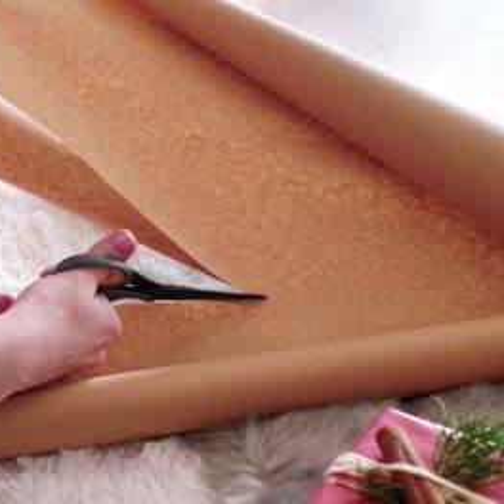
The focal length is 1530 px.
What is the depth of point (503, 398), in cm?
128.5
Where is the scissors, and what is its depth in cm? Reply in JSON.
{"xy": [146, 285], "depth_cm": 136.8}
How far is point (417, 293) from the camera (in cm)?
132.1
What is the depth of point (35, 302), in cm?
131.9
